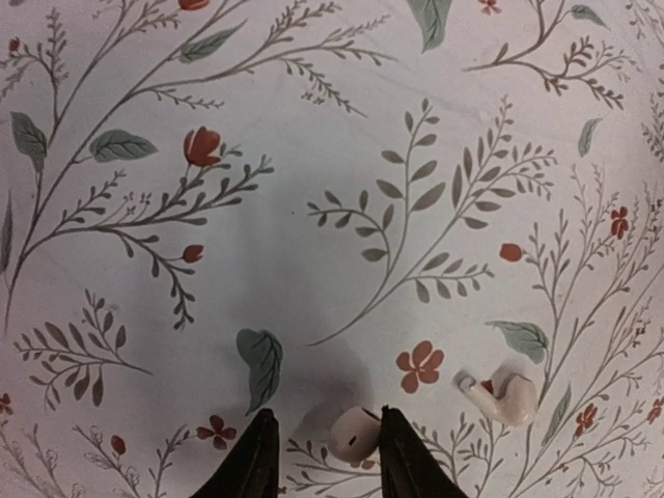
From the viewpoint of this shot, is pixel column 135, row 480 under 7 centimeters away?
no
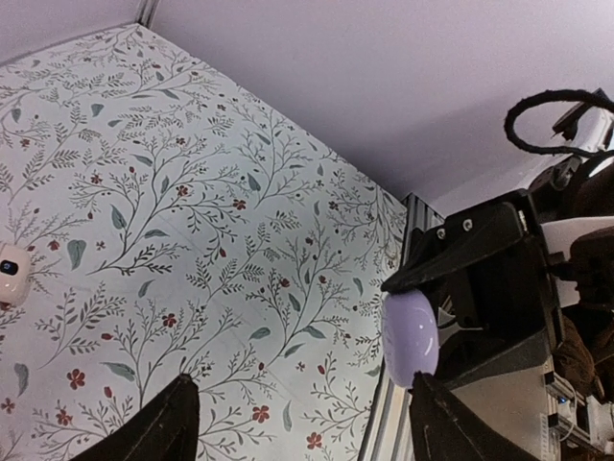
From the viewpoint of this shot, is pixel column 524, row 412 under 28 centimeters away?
no
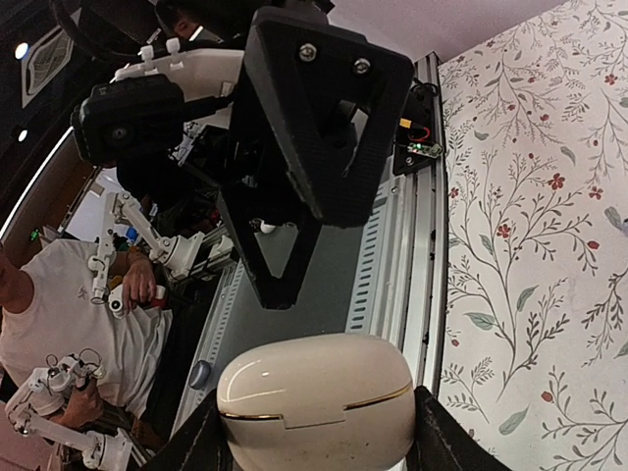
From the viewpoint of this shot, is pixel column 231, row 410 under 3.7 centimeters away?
no
